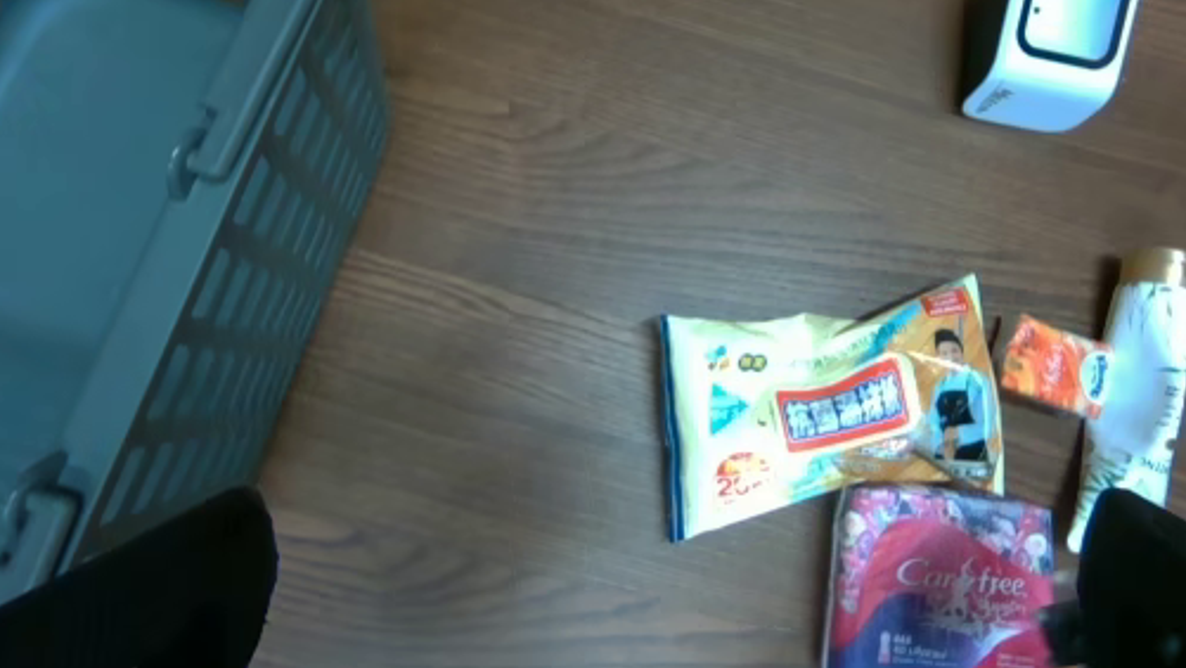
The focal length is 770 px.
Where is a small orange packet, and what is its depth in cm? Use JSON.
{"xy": [1056, 363], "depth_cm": 51.3}
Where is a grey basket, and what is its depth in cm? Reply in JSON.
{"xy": [147, 93], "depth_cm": 46.3}
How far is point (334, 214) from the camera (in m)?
0.405
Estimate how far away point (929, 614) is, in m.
0.437
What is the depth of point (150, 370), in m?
0.206
